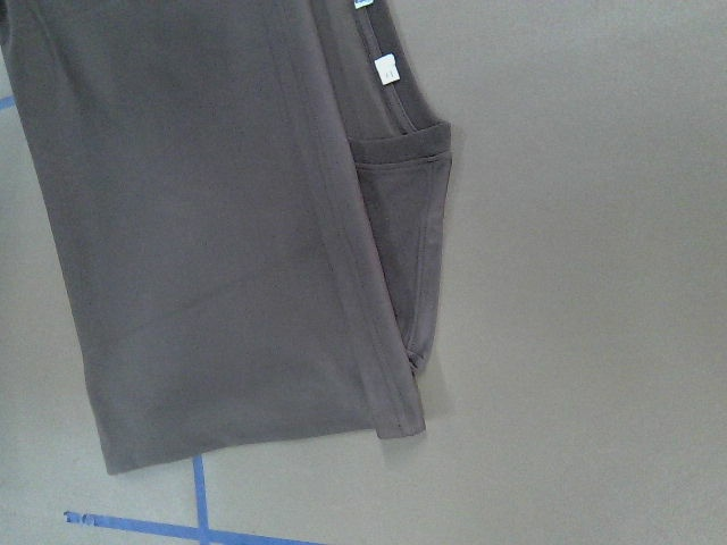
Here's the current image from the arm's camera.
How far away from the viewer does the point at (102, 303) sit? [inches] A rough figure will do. The scene depth at the point at (102, 303) is 18 inches.
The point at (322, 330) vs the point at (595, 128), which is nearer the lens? Of the point at (322, 330) and the point at (595, 128), the camera is closer to the point at (595, 128).
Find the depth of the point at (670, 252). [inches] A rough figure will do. The image puts the point at (670, 252) at a depth of 12 inches.
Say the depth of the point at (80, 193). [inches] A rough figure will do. From where the picture was taken, the point at (80, 193) is about 18 inches away.
